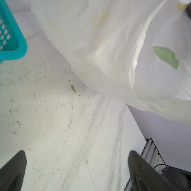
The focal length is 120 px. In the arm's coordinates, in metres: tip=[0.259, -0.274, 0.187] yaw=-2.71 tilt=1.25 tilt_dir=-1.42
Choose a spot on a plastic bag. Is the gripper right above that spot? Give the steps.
Plastic bag: at (113, 41)
Where the gripper would land: (10, 178)
Error right in the picture: about 0.044 m
Error up in the picture: about 0.159 m
Picture right, in the arm's axes = (cos(yaw), sin(yaw)) = (cos(-2.71), sin(-2.71)) = (-0.908, -0.418)
Picture up, in the arm's axes = (-sin(yaw), cos(yaw)) = (0.418, -0.908)
Move = error right * picture right + error up * picture up = 0.044 * (-0.908, -0.418) + 0.159 * (0.418, -0.908) = (0.027, -0.163) m
New position = tip + move = (0.259, -0.274) + (0.027, -0.163) = (0.286, -0.437) m
Distance to move = sqrt(0.027^2 + (-0.163)^2) = 0.165 m
Lined up (within 0.02 m)? 0.165 >= 0.02, so no
